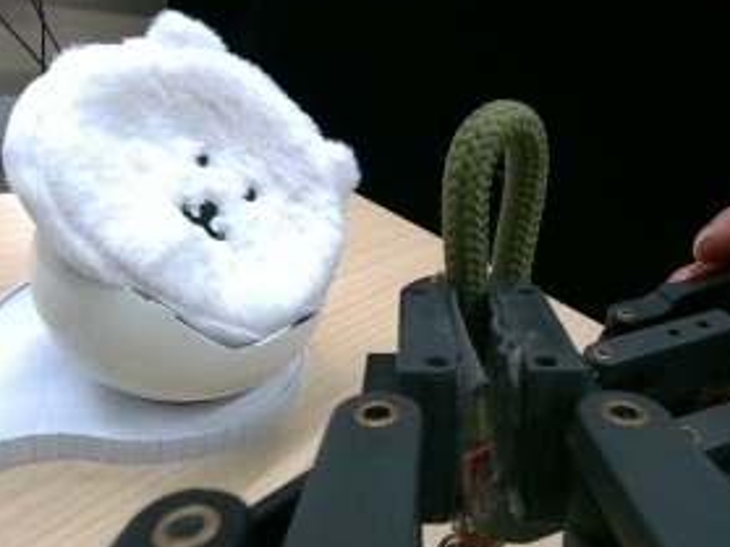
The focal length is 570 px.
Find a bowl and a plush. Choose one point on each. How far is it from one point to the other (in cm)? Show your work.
Bowl: pixel (132, 344), depth ≈ 22.5 cm
Plush: pixel (181, 184), depth ≈ 24.1 cm
Difference in the image plane ≈ 6.8 cm
Depth difference = 24.1 − 22.5 = 1.6 cm
Total distance = √(difference in the image plane² + depth difference²) = √(6.8² + 1.6²) = 7.0 cm
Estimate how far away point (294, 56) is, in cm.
131.6
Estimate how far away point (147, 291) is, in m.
0.220
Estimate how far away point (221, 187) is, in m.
0.254
